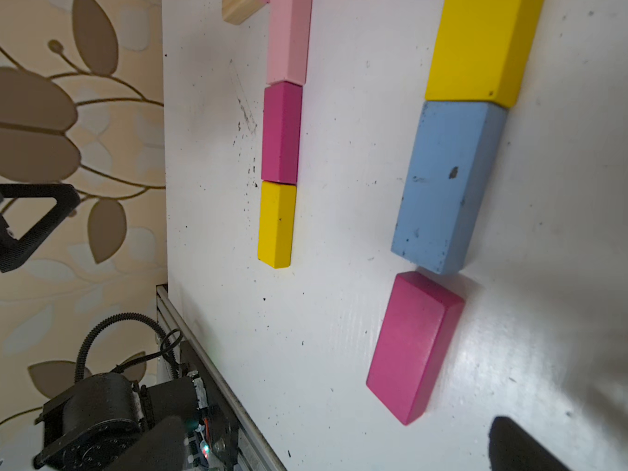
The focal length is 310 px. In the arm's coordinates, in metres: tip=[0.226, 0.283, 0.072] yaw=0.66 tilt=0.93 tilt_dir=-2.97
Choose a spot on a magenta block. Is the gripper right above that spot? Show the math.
Magenta block: pixel (412, 345)
Spot straight below the gripper: (450, 374)
Error right in the image ≈ -0.010 m
Error up in the image ≈ 0.013 m
Image right, in the arm's axes = (cos(yaw), sin(yaw)) = (cos(0.66), sin(0.66)) = (0.790, 0.613)
Image up, in the arm's axes = (-sin(yaw), cos(yaw)) = (-0.613, 0.790)
Move = error right · image right + error up · image up = -0.010 · (0.790, 0.613) + 0.013 · (-0.613, 0.790) = (-0.016, 0.004) m
New position = tip + move = (0.226, 0.283) + (-0.016, 0.004) = (0.210, 0.287) m
Distance to move = √((-0.016)² + 0.004²) = 0.016 m
Lined up (within 0.02 m)? 0.016 < 0.02, so yes
